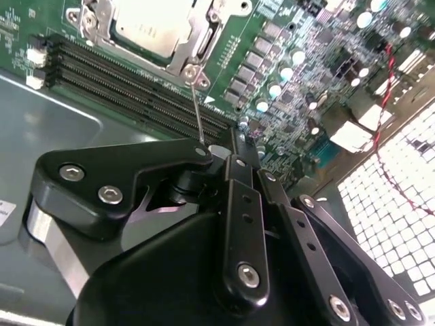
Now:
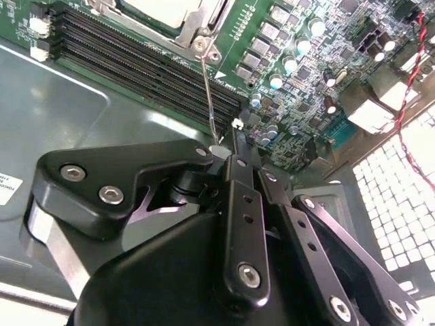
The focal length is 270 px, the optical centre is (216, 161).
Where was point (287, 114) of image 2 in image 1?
[274, 135]
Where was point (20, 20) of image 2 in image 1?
[17, 50]
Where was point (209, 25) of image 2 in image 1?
[198, 54]
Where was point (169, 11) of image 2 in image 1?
[161, 43]
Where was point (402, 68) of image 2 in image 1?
[376, 92]
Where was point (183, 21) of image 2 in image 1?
[174, 51]
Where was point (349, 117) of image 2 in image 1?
[331, 138]
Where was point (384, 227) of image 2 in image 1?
[369, 242]
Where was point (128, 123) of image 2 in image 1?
hidden
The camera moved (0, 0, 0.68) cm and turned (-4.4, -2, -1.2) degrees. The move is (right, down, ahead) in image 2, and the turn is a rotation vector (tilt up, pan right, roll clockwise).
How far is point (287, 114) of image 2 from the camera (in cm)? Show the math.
Same point in image 1: (274, 135)
Lens distortion: small
With the camera's turn undone = (274, 135) rotated by (4.4, 2, 1.2) degrees = (285, 115)
Parallax in x = 285 - 287 = -2 px, too small to triangulate
Depth by eye ~ 20.7 cm
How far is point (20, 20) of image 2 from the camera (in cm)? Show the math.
Same point in image 1: (17, 50)
Lens distortion: small
With the camera's turn undone = (17, 50) rotated by (4.4, 2, 1.2) degrees = (27, 24)
Parallax in x = 27 - 20 = 7 px, too small to triangulate
Depth by eye ~ 18.1 cm
